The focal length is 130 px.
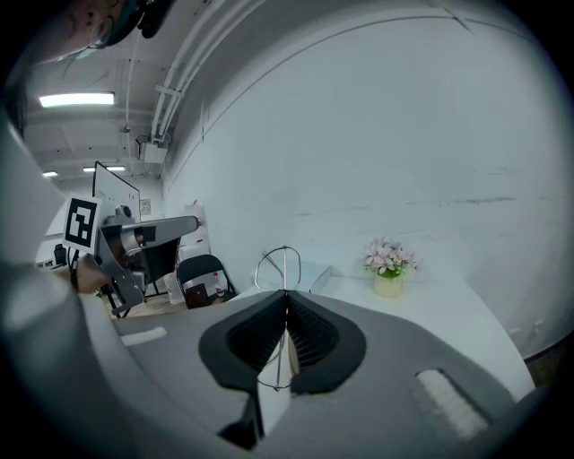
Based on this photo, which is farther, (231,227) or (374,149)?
(231,227)

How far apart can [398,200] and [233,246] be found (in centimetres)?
110.8

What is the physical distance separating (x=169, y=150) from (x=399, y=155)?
4224 mm

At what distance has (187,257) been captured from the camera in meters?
1.189

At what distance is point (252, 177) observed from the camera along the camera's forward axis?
83.5 centimetres

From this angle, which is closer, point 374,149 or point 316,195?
point 374,149

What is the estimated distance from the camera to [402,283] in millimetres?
353

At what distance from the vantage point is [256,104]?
0.737 metres

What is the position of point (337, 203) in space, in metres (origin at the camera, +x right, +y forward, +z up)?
(0.215, 0.550, 0.099)

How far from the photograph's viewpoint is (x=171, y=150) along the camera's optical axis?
7.878 ft

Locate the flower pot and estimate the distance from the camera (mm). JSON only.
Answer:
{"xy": [388, 264], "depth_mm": 344}

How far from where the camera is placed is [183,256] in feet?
3.974

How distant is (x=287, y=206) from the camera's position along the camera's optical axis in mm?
707

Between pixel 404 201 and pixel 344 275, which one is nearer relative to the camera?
pixel 404 201

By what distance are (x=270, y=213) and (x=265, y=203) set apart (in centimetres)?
7.6

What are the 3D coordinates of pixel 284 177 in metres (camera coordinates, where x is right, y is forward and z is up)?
(-0.012, 0.690, 0.260)

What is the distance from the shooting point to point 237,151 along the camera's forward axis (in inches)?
35.56

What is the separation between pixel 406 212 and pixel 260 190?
74.3cm
